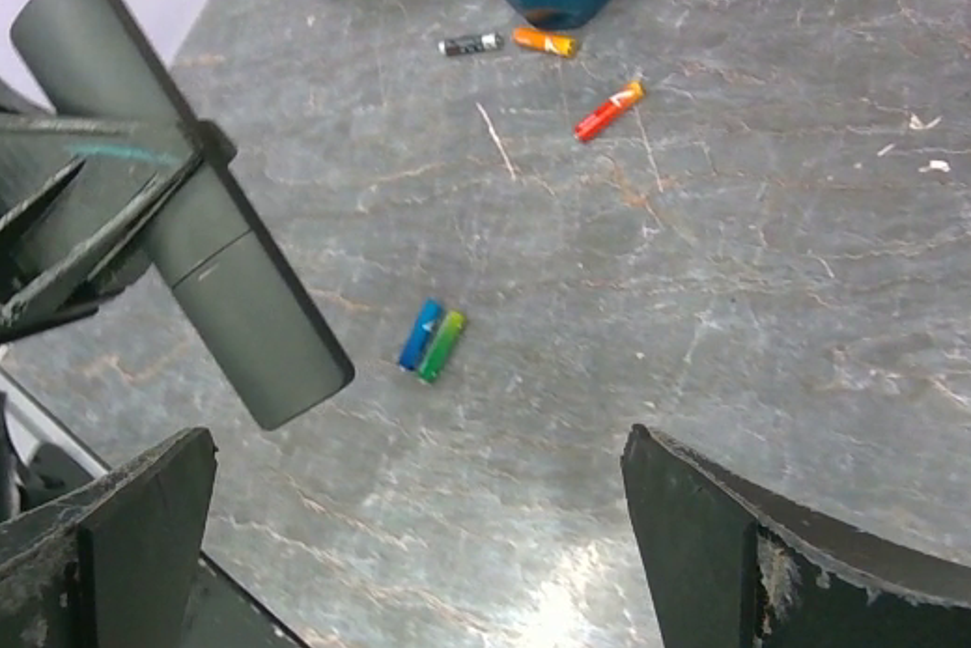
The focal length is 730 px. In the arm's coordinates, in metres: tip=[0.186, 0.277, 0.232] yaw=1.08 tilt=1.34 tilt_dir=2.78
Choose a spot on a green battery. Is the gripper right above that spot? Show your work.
Green battery: pixel (443, 342)
Going straight down, the gripper lands at: (657, 572)
Error right in the image ≈ -0.097 m
Error up in the image ≈ 0.131 m
Image right, in the arm's axes = (cos(yaw), sin(yaw)) = (cos(1.08), sin(1.08)) = (0.471, 0.882)
Image up, in the arm's axes = (-sin(yaw), cos(yaw)) = (-0.882, 0.471)
Move = error right × image right + error up × image up = -0.097 × (0.471, 0.882) + 0.131 × (-0.882, 0.471) = (-0.161, -0.024) m
Target = tip + move = (0.186, 0.277) + (-0.161, -0.024) = (0.025, 0.253) m
Length of the move = √((-0.161)² + (-0.024)²) = 0.163 m
Lined up (within 0.02 m)? 0.163 ≥ 0.02, so no
